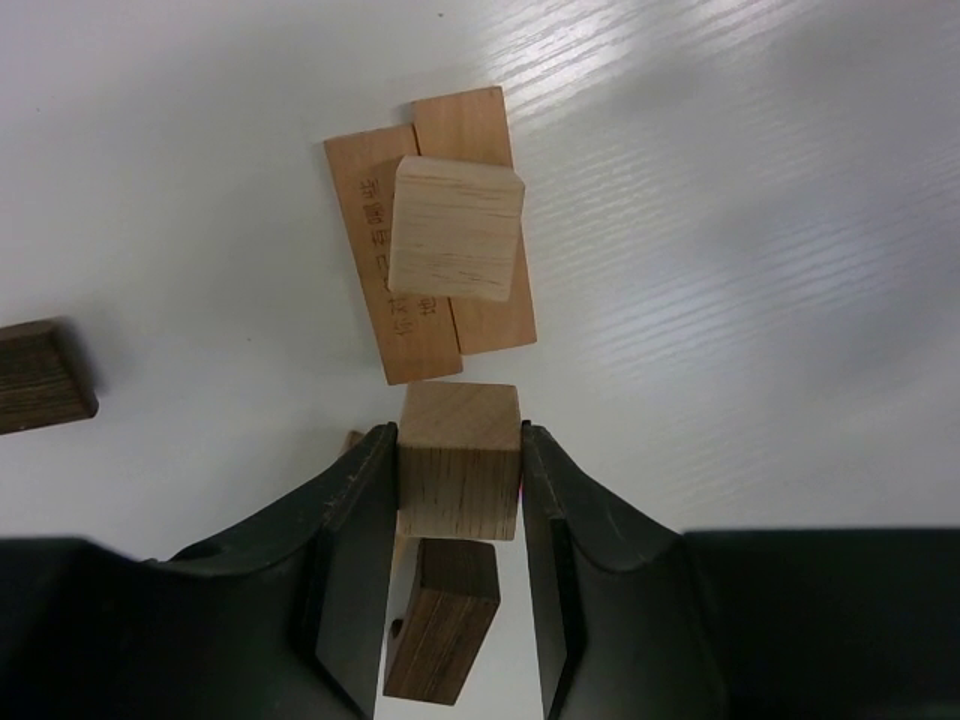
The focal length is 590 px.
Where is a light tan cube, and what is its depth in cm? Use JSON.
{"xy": [459, 479], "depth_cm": 12.9}
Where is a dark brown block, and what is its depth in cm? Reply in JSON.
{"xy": [443, 623], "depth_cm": 21.1}
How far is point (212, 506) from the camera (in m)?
0.218
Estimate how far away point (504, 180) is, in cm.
13.6
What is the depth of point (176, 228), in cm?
17.4
